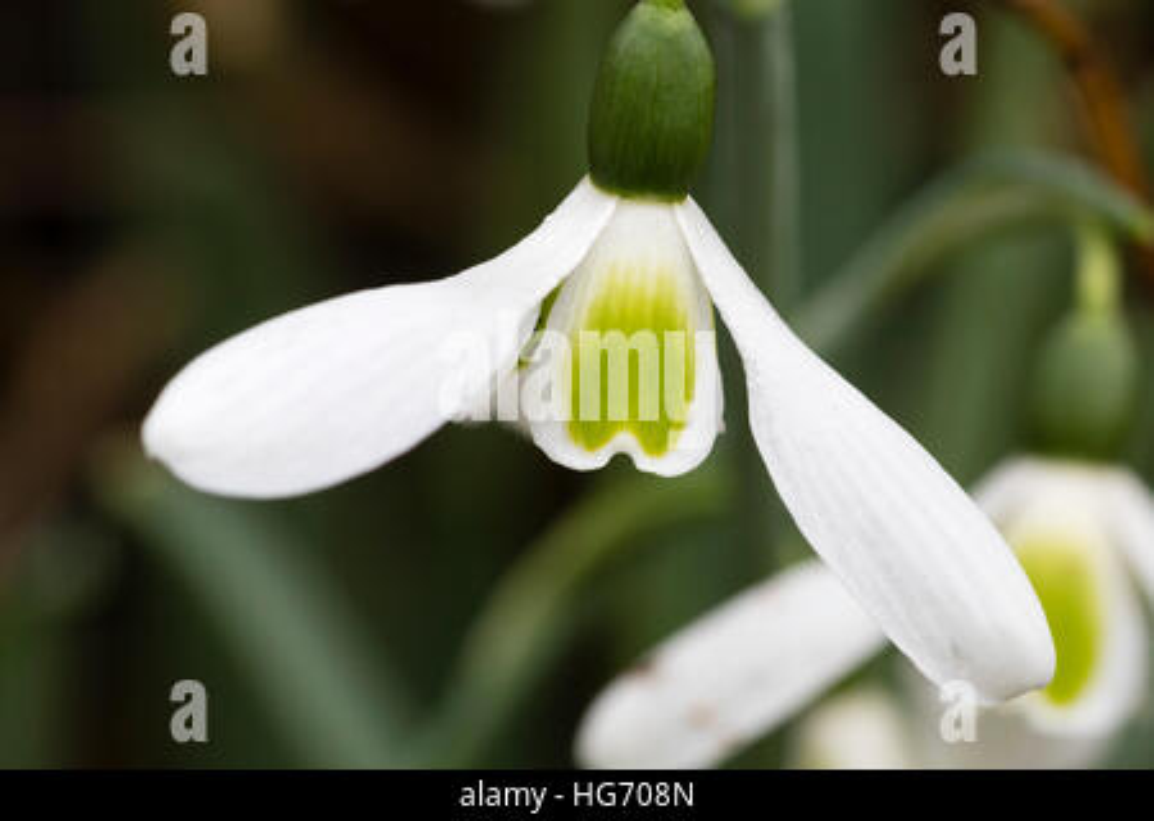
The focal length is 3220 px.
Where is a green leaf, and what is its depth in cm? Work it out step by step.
Position in the image: (267, 617)
Edges: (126, 455), (393, 760)
Span in the image = √((393 − 126)² + (760 − 455)²) = 405 px
Real span ≈ 2.3 cm
Depth = focal length × real span / span in the image = 3220 × 2.3 / 405 = 18.3 cm
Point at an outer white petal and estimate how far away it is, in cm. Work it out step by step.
Position in the image: (878, 504)
Edges: (678, 211), (1021, 688)
Span in the image = √((1021 − 678)² + (688 − 211)²) = 588 px
Real span ≈ 2.1 cm
Depth = focal length × real span / span in the image = 3220 × 2.1 / 588 = 11.5 cm
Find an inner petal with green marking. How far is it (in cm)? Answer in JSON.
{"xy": [634, 357], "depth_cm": 12.3}
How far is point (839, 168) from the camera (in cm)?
19.8
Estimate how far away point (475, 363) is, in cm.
11.9
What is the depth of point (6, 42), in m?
0.23
